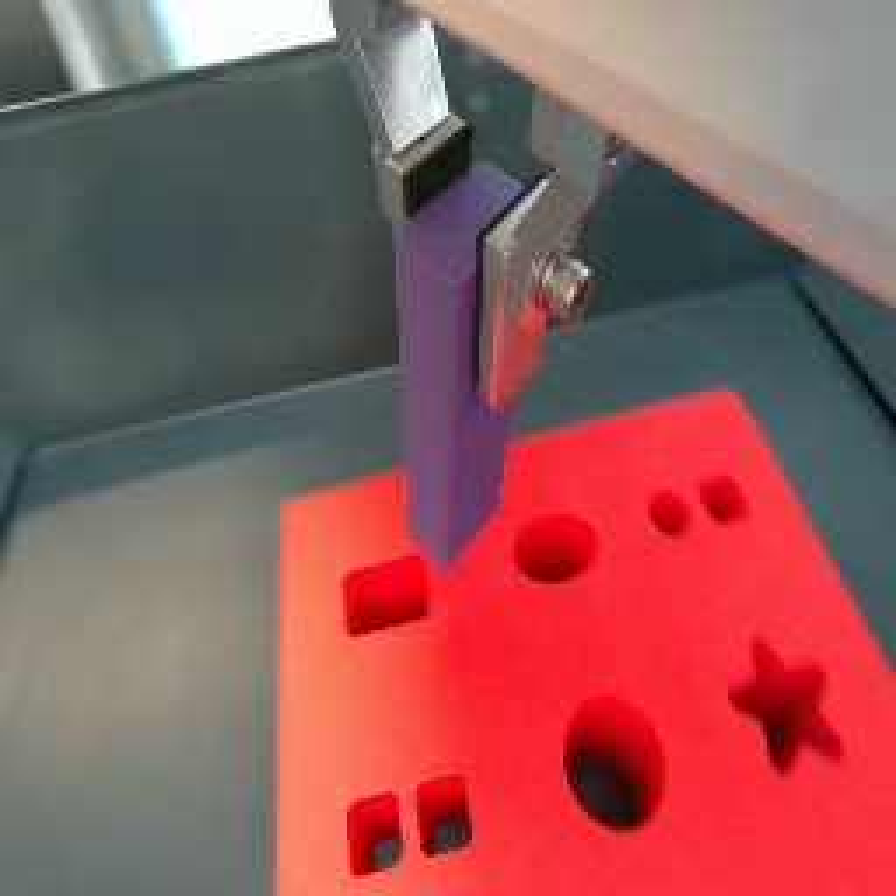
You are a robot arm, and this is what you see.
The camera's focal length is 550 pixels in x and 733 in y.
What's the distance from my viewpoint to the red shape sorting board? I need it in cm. 20.7
